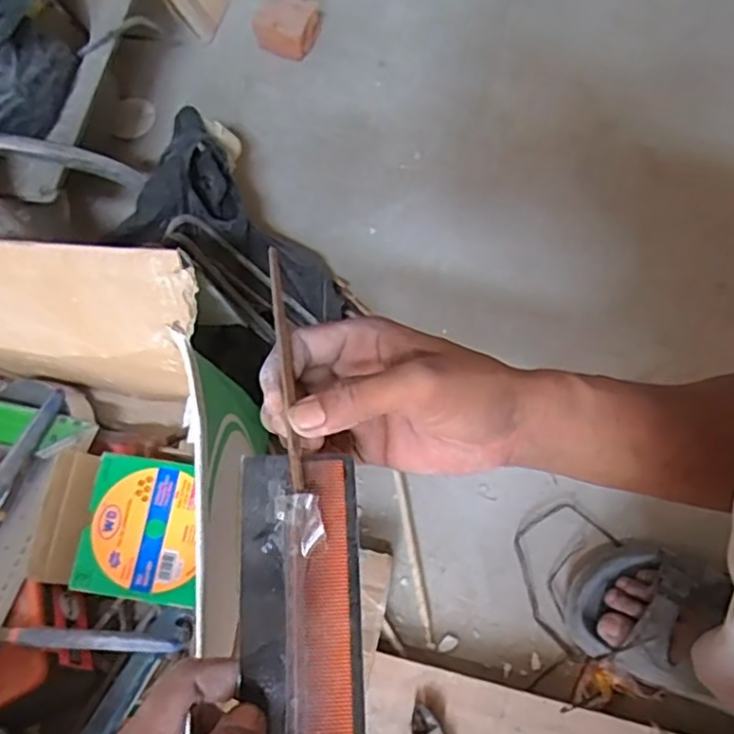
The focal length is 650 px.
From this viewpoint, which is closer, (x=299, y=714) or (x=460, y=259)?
(x=299, y=714)

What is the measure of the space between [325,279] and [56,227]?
31.2 centimetres

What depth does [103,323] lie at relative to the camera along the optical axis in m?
0.469

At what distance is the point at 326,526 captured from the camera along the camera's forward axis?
0.283 metres

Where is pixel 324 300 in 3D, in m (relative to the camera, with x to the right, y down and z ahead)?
(-0.042, -0.064, 0.659)

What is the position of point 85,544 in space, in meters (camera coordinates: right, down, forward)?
(-0.224, 0.144, 0.515)

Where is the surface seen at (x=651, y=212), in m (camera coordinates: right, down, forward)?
(0.319, -0.169, 0.724)

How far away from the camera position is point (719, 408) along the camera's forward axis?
371 millimetres

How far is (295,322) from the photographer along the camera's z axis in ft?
2.089

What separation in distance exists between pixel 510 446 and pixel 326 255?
17.86 inches

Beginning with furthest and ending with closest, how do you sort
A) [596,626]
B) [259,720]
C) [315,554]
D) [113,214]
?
[113,214]
[596,626]
[315,554]
[259,720]

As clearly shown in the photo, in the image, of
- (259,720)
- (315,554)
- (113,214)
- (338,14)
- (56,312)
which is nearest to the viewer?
(259,720)

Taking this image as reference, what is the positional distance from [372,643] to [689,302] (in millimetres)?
475

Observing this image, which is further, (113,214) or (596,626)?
(113,214)

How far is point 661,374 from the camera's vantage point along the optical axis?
25.93 inches

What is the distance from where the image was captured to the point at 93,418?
24.31 inches

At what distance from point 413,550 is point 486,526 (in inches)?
2.91

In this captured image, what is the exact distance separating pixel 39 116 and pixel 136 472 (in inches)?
13.43

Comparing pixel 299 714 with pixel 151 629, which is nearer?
pixel 299 714

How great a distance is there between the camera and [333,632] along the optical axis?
0.893 ft

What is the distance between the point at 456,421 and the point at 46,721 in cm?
48.3

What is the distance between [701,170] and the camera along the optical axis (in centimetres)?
73.3

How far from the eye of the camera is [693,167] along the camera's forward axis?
2.411ft
